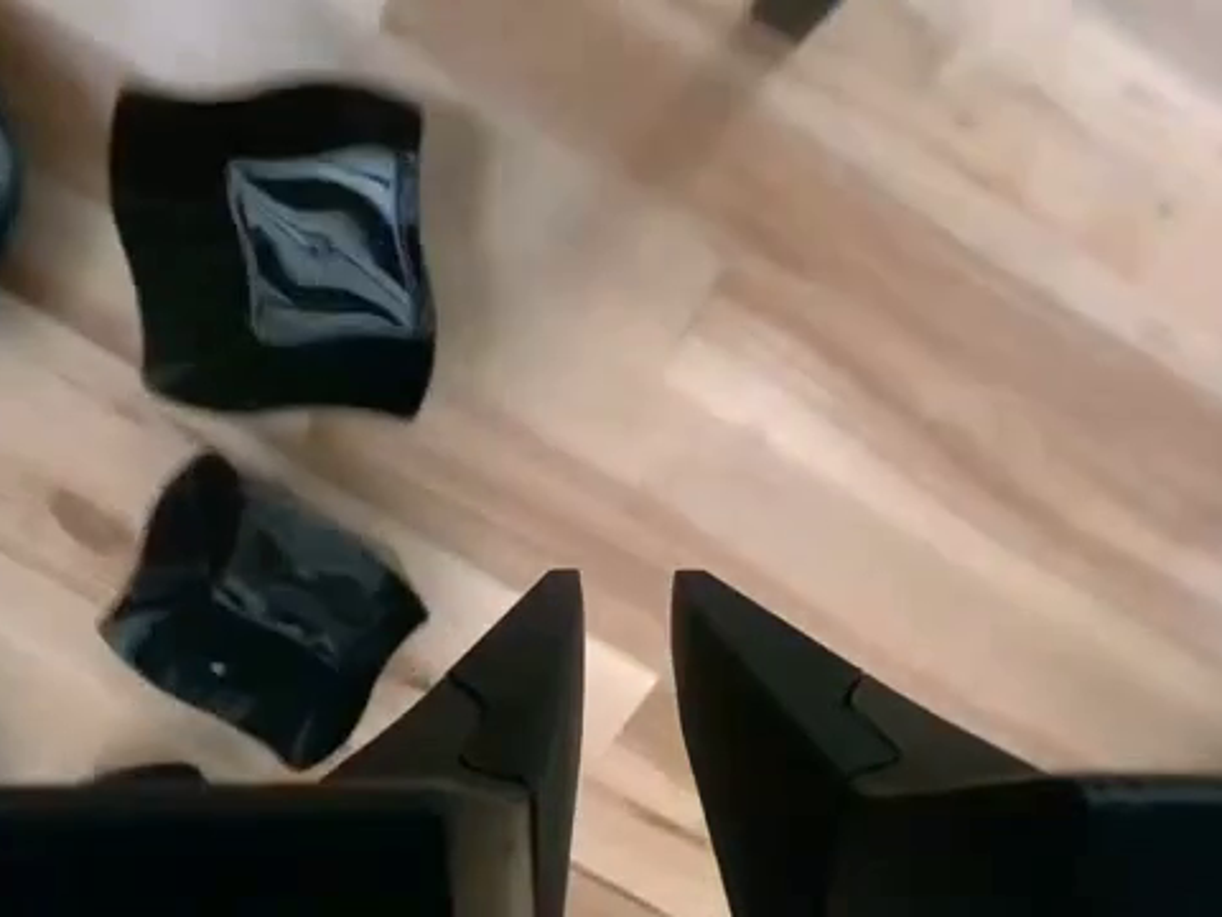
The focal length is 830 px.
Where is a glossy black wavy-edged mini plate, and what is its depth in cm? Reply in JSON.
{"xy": [268, 179], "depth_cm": 22.8}
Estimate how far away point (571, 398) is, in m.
0.26
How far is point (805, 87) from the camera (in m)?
0.22
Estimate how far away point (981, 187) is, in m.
0.22
